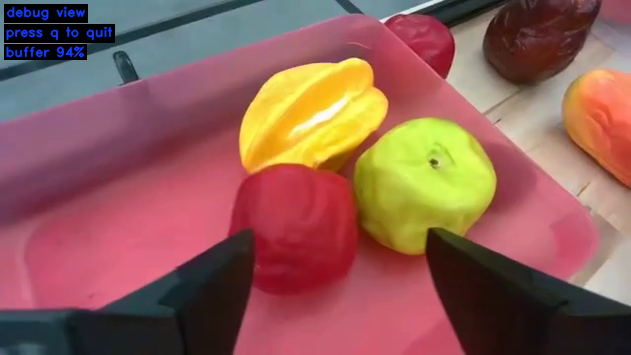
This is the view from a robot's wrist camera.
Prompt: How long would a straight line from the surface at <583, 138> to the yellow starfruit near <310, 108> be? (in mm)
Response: 217

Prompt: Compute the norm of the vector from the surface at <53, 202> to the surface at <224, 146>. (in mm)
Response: 102

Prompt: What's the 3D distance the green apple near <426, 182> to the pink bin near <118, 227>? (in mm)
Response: 173

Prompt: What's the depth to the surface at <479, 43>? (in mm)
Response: 315

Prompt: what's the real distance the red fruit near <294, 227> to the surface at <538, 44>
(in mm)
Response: 253

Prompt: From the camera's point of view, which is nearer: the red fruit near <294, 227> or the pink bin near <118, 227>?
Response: red fruit

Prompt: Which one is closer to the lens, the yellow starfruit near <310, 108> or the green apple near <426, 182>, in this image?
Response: green apple

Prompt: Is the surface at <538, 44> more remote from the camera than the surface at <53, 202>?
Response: yes

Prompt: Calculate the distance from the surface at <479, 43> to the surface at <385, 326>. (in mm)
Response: 287

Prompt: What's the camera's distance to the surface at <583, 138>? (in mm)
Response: 241

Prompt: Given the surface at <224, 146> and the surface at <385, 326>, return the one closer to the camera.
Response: surface at <385, 326>

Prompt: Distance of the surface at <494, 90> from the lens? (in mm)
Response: 283

